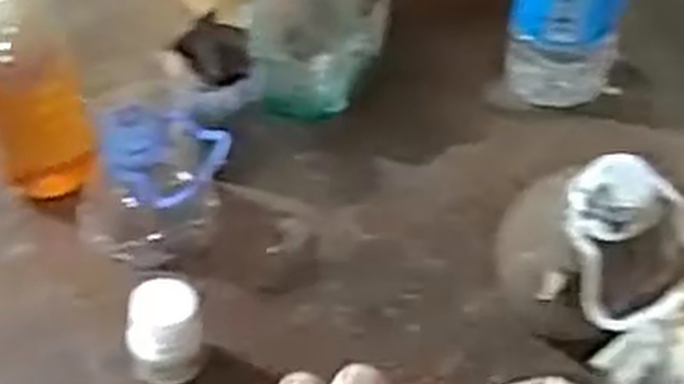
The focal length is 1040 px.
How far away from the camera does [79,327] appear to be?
1.989ft

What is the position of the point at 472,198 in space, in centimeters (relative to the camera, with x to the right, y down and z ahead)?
(8.0, 0.5, 66.8)

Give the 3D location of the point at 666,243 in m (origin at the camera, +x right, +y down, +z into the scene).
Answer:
(0.166, 0.027, 0.569)

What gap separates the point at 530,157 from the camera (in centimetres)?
68.7

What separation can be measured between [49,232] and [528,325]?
0.976 feet

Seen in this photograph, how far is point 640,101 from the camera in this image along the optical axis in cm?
74.4

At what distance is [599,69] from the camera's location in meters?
0.73

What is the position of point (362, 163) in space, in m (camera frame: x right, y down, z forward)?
(0.012, -0.019, 0.698)

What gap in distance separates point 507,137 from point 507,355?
0.17 m

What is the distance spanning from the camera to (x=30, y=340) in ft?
1.97

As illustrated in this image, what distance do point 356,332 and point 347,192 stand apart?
4.34 inches

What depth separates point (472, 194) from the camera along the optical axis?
67.0 cm

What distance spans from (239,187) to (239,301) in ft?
0.30

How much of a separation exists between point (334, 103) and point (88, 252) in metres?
0.19

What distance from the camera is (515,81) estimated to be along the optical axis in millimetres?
751

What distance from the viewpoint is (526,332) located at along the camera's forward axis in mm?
605

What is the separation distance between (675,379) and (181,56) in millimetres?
334

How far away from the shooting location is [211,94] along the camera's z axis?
0.65 metres
